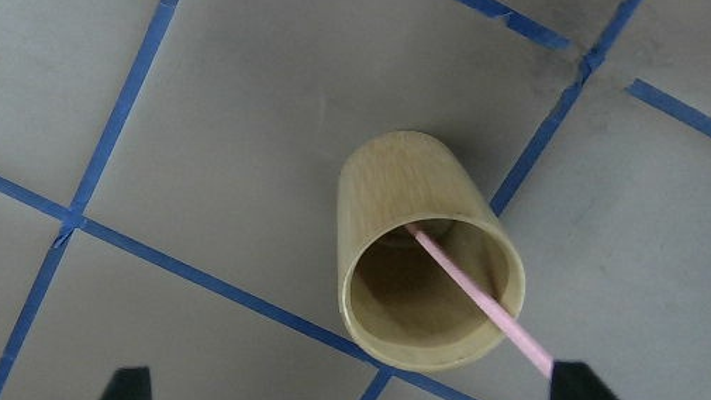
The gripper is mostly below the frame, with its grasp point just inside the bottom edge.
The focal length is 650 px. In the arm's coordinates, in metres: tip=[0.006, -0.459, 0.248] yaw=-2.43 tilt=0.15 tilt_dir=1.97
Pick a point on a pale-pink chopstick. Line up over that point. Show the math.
Pale-pink chopstick: at (487, 304)
Going straight down, the gripper lands at: (337, 141)
Error right in the image ~ 0.068 m
Error up in the image ~ -0.050 m
Image right, in the arm's axes = (cos(yaw), sin(yaw)) = (cos(-2.43), sin(-2.43)) = (-0.757, -0.653)
Image up, in the arm's axes = (-sin(yaw), cos(yaw)) = (0.653, -0.757)
Move = error right * image right + error up * image up = 0.068 * (-0.757, -0.653) + (-0.050) * (0.653, -0.757) = (-0.084, -0.007) m
Goal = tip + move = (0.006, -0.459) + (-0.084, -0.007) = (-0.078, -0.466) m
Length of the move = sqrt((-0.084)**2 + (-0.007)**2) = 0.084 m
Lined up before the move (within 0.02 m)? 0.084 >= 0.02, so no
